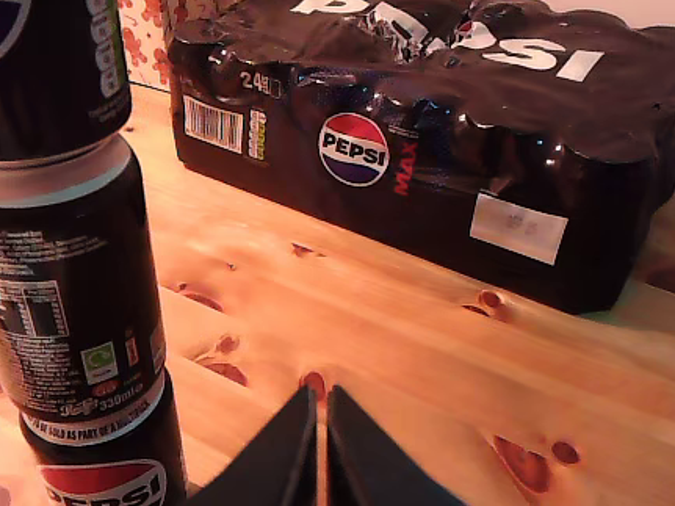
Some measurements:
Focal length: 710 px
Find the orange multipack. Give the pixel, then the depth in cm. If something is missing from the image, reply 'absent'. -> absent
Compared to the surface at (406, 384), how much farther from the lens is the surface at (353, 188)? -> 9.8 cm.
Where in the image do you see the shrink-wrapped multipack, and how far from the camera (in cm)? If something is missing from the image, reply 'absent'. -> (456, 115), 48.1 cm
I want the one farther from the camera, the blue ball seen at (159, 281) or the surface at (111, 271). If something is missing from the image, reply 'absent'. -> absent
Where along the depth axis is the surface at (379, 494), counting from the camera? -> 9.1 cm.
